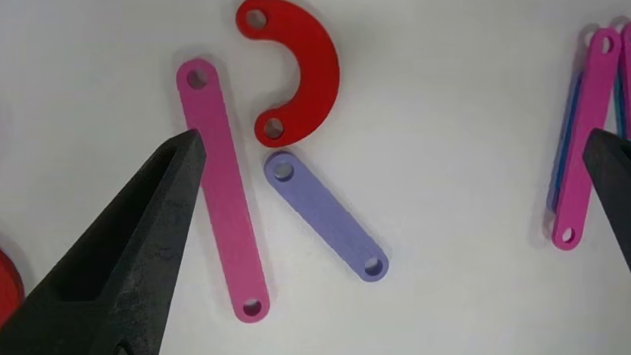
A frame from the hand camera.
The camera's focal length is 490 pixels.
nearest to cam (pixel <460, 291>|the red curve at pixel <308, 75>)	red curve at pixel <308, 75>
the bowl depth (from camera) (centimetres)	Can't see any bowl.
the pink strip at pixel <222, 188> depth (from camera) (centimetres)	23
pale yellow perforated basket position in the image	Not found.
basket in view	N.
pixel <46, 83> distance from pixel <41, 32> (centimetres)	2
